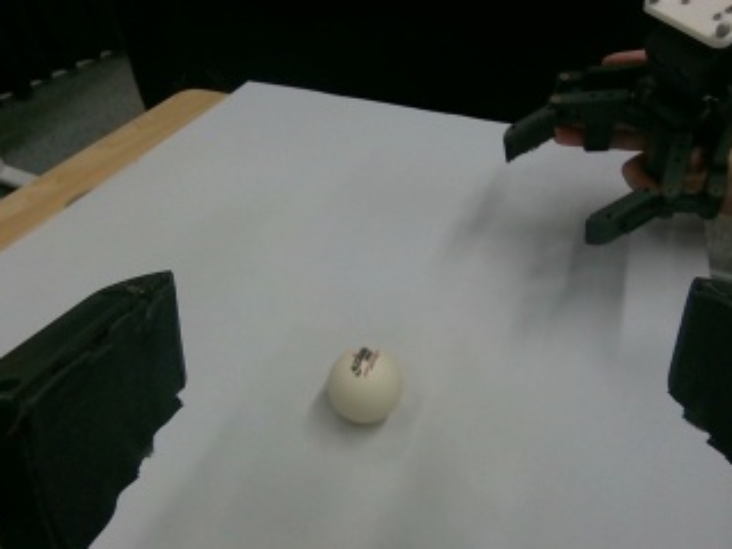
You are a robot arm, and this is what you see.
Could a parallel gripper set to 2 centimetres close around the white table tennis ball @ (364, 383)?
no
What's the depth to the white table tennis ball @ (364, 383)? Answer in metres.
0.249 metres
